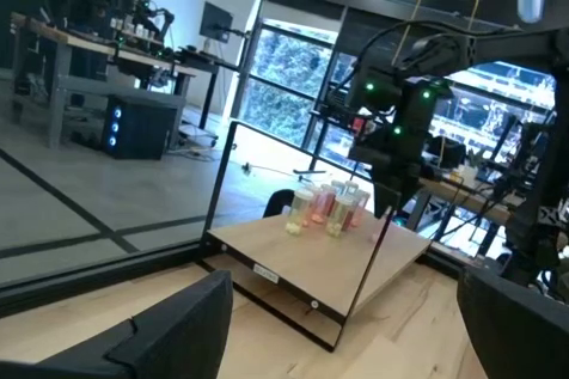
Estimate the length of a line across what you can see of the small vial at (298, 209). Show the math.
Real span ≈ 6.3 cm
Endpoints: (290, 232), (306, 191)
Span in pixels = sqrt((306 - 290)^2 + (232 - 191)^2) = 44 px
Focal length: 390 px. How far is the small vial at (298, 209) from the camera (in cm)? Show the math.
Depth = focal length * real span / span in pixels = 390 * 6.3 / 44 = 55.8 cm
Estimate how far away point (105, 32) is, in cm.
228.1
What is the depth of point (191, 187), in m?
2.497
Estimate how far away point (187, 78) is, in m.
2.705
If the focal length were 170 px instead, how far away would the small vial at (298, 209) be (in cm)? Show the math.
Depth = focal length * real span / span in pixels = 170 * 6.3 / 44 = 24.3 cm
